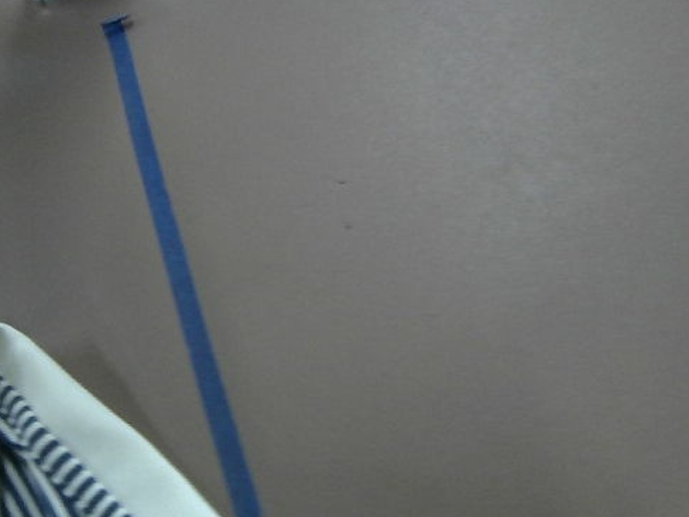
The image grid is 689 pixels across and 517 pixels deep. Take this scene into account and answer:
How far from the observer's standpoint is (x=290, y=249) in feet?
0.89

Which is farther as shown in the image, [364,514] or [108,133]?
[108,133]

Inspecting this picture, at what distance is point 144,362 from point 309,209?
92 millimetres

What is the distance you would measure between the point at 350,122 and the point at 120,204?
11.0 centimetres

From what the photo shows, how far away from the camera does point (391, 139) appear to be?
0.28m

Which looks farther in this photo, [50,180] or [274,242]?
[50,180]

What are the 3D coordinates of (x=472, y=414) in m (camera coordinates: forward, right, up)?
(0.234, 0.045, -0.055)

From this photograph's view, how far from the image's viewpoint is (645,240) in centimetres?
24.5

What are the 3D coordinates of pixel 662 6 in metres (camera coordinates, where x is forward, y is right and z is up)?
(0.279, 0.137, 0.108)

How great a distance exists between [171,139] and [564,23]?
0.18 metres

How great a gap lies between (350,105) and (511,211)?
86 mm

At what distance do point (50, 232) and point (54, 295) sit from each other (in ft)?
0.10

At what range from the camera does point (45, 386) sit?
25.8 cm

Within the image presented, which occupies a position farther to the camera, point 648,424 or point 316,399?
point 316,399

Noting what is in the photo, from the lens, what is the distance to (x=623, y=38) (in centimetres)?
27.7

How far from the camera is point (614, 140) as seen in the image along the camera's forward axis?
26.1 cm

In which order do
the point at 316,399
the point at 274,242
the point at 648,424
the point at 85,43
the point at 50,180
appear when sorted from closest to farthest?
the point at 648,424 → the point at 316,399 → the point at 274,242 → the point at 50,180 → the point at 85,43

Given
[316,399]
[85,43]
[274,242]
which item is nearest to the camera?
[316,399]

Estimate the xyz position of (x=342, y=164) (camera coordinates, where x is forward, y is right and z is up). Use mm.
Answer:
(280, -1, 41)

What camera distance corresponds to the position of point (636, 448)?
221 millimetres

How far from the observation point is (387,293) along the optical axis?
0.26 metres

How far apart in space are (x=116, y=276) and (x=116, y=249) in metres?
0.01

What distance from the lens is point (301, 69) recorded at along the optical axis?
30.2 cm
